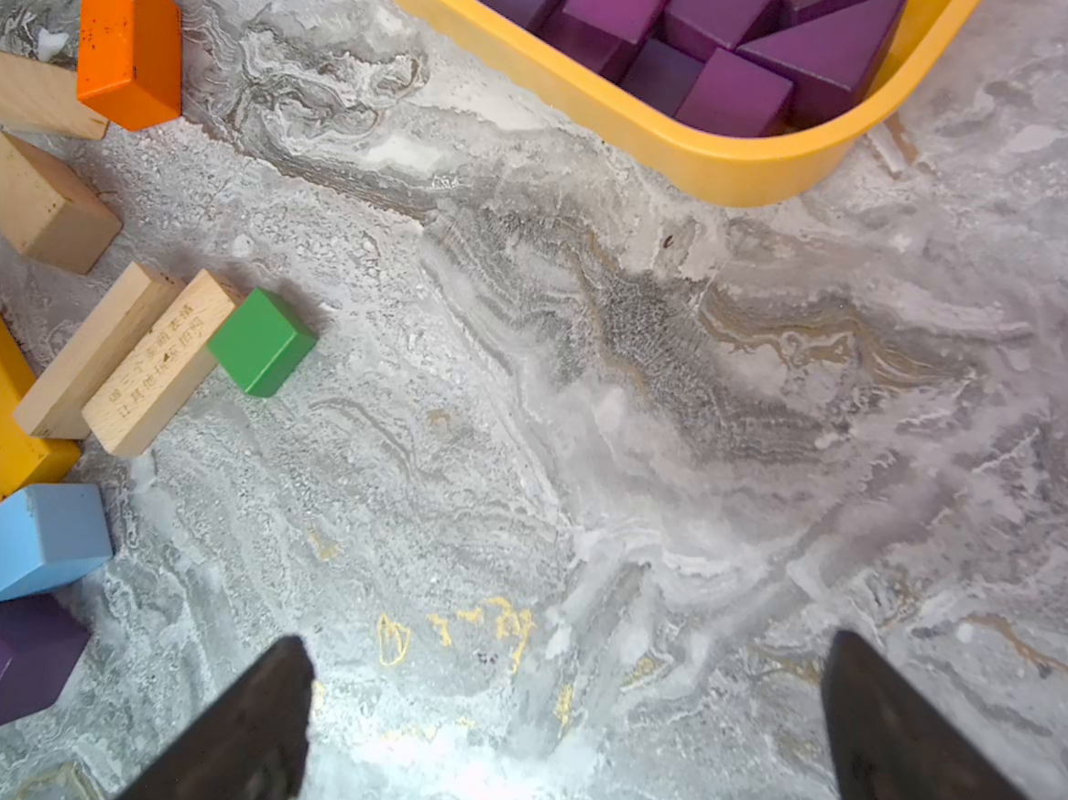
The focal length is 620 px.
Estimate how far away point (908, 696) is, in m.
0.08
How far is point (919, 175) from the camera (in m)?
0.22
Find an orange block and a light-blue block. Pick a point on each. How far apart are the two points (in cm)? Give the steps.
Orange block: pixel (131, 26), depth: about 27.8 cm
Light-blue block: pixel (39, 541), depth: about 22.7 cm
Offset across the image: about 19.9 cm
Depth offset = 27.8 - 22.7 = 5.1 cm
Straight-line distance = sqrt(offset across the image^2 + depth offset^2) = sqrt(19.9^2 + 5.1^2) = 20.5 cm
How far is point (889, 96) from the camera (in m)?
0.16
